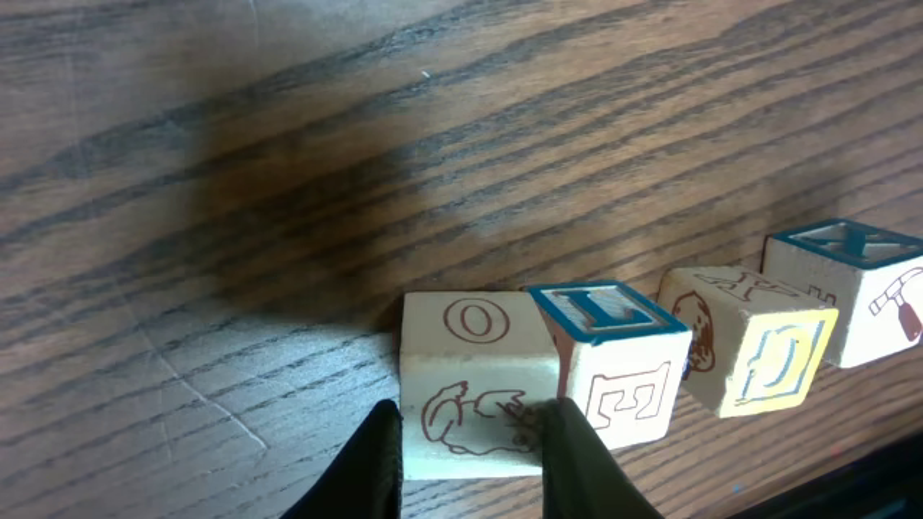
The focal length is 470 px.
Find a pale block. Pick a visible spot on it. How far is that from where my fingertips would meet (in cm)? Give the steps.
Where the fingertips would meet: pixel (458, 426), depth ≈ 9.5 cm
Pale block: pixel (479, 355), depth ≈ 8.8 cm
Ahead = object depth − fingertip depth = 8.8 − 9.5 = -0.7 cm
Right of the fingertips ≈ 0.4 cm
Down from the fingertips ≈ -1.6 cm
Distance = √(ahead² + right² + down²) = √((-0.7)² + 0.4² + (-1.6)²) = 1.8 cm
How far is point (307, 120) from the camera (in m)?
0.093
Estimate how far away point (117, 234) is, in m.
0.090
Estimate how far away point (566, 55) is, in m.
0.104
